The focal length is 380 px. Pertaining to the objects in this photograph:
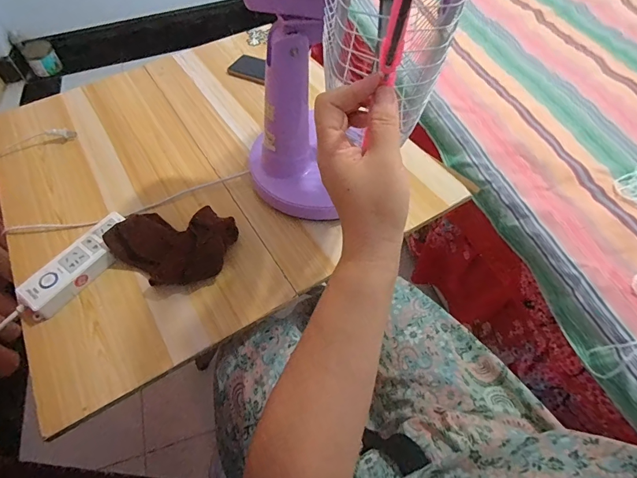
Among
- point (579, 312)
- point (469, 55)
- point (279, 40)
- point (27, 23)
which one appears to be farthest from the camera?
point (27, 23)

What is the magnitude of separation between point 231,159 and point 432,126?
0.465 m

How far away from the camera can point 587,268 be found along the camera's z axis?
2.046 ft

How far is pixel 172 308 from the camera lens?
1.691ft

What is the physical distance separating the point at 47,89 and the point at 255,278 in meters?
1.850

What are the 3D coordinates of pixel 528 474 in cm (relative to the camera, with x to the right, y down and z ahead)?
(15.3, 17.3, 29.7)

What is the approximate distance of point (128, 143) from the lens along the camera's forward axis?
2.287ft

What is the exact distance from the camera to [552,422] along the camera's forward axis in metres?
0.478

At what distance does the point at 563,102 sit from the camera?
2.704 ft

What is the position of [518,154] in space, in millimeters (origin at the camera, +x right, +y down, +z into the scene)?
(380, -164, 753)

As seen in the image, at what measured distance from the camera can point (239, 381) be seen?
1.703ft

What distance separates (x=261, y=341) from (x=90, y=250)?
28.2cm

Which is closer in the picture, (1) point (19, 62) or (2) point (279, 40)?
(2) point (279, 40)

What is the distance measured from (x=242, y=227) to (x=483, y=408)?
41.5 cm

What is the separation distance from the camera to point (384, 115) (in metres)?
0.261

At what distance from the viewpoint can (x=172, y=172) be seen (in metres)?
0.661

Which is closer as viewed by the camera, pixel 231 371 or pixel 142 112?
pixel 231 371

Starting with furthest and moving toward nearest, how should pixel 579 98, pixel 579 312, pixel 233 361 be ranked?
pixel 579 98 → pixel 579 312 → pixel 233 361

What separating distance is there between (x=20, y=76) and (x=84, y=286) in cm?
181.7

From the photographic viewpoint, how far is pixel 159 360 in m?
0.474

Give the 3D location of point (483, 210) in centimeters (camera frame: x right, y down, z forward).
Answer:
(31.9, -5.7, 76.4)

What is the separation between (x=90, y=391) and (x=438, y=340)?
0.467m
